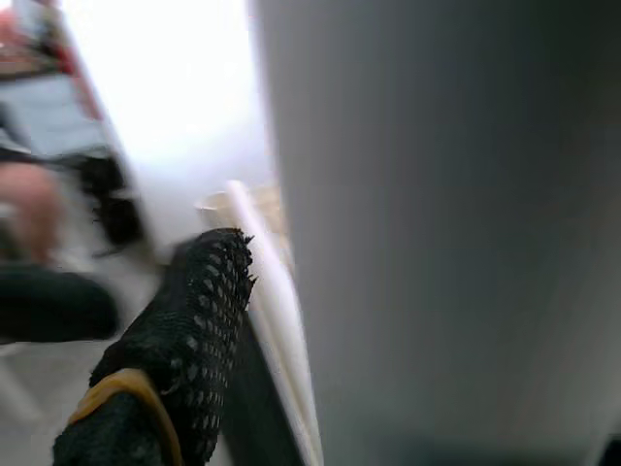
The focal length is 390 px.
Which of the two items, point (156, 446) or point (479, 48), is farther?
point (156, 446)

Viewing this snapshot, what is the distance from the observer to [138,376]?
2.44 inches

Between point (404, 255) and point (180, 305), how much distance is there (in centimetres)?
3.7

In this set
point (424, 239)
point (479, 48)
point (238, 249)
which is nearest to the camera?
point (479, 48)

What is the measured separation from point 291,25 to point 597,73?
0.029 metres

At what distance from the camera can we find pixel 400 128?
39 mm

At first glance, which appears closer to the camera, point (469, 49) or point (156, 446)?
point (469, 49)

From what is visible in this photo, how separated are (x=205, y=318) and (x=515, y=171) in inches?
2.03

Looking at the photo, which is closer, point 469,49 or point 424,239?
point 469,49

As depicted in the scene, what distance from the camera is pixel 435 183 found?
0.040 meters

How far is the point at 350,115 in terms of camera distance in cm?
4.1

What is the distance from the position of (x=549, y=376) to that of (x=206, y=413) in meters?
0.056

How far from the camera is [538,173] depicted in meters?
0.036

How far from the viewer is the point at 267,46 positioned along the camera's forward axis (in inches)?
2.66

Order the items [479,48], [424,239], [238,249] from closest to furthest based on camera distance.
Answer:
[479,48] → [424,239] → [238,249]

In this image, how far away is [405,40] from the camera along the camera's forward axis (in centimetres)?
3.6

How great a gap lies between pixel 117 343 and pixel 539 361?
2.62 inches

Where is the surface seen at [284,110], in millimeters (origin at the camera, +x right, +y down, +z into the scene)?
(-3, -15, 49)

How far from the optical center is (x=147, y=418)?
61mm

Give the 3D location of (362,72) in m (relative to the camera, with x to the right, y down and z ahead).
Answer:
(0.005, -0.015, 0.038)

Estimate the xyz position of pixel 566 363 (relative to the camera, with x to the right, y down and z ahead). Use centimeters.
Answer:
(4.0, 2.1, 6.2)

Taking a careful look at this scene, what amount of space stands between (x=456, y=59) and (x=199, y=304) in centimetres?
5.3

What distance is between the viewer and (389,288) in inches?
2.44
